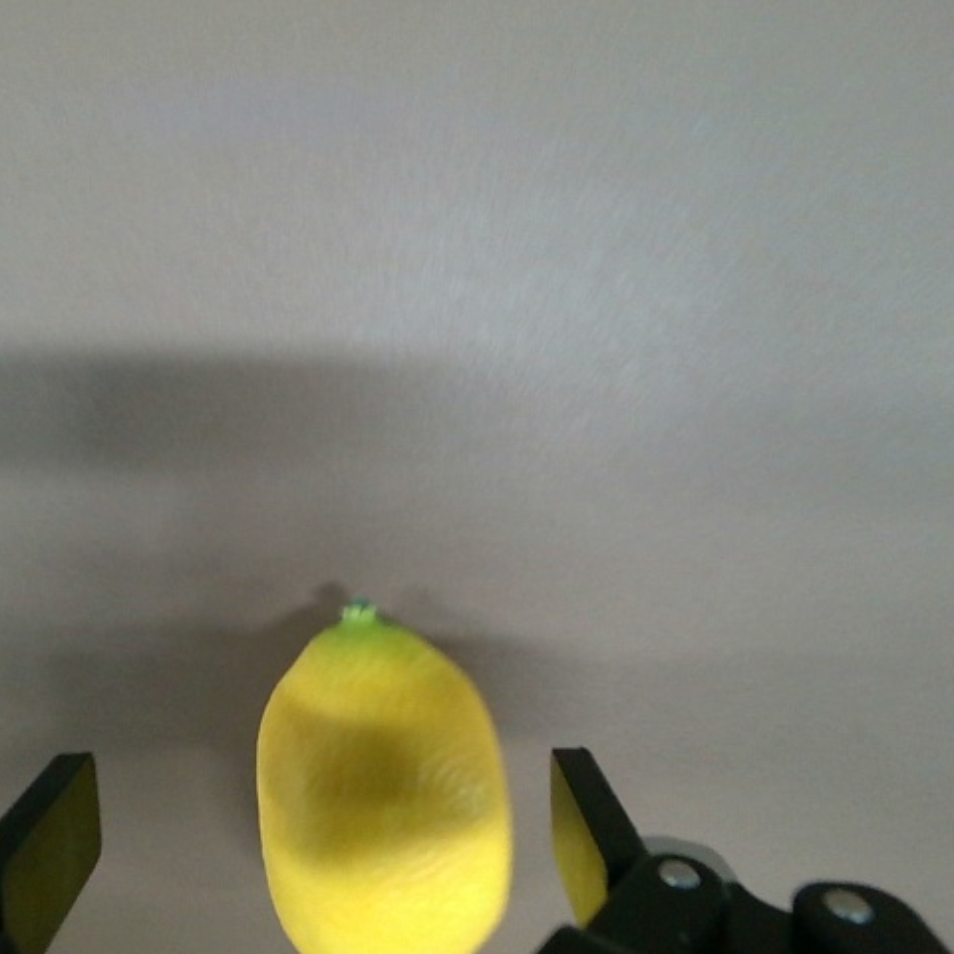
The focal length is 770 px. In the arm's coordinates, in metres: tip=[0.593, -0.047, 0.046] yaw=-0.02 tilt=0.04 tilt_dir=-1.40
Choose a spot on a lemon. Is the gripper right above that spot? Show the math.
Lemon: pixel (382, 790)
Spot straight below the gripper: (325, 760)
Gap right in the image ≈ 0.012 m
Gap up in the image ≈ -0.001 m
Image right, in the arm's axes = (cos(yaw), sin(yaw)) = (cos(-0.02), sin(-0.02)) = (1.000, -0.020)
Image up, in the arm's axes = (-sin(yaw), cos(yaw)) = (0.020, 1.000)
Move = gap right * image right + gap up * image up = 0.012 * (1.000, -0.020) + (-0.001) * (0.020, 1.000) = (0.012, -0.001) m
Goal = tip + move = (0.593, -0.047) + (0.012, -0.001) = (0.605, -0.048) m
Distance to move = sqrt(0.012^2 + (-0.001)^2) = 0.012 m
Lined up (within 0.02 m)? 0.012 < 0.02, so yes
